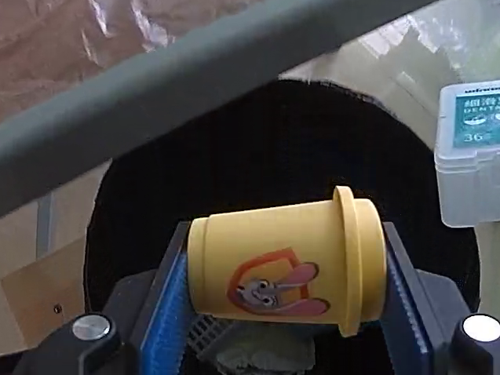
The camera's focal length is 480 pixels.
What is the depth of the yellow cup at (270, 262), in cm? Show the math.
Real size ≈ 4.3 cm
Opposite edges: (187, 265), (386, 260)
Apparent size = sqrt((386 - 187)^2 + (265 - 260)^2) = 199 px
Distance from the camera = focal length * real size / apparent size = 480 * 4.3 / 199 = 10.4 cm
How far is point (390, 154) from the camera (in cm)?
31.5
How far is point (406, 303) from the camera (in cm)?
8.4
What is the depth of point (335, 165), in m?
0.341
